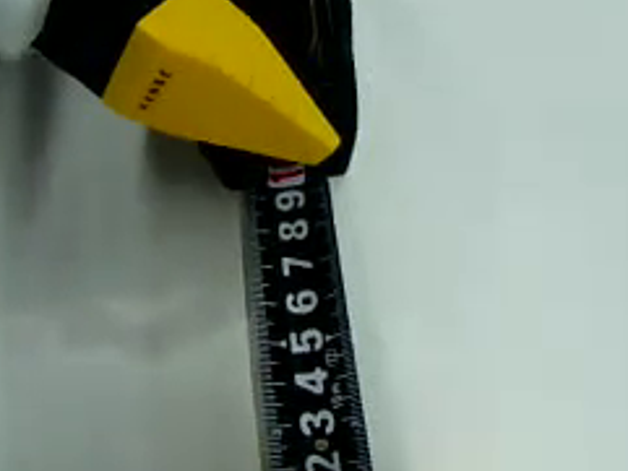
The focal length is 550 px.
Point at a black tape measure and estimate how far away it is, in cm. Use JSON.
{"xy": [314, 430], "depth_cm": 11.7}
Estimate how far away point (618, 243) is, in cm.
15.1
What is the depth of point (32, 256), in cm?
15.9
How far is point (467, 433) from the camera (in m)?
0.13
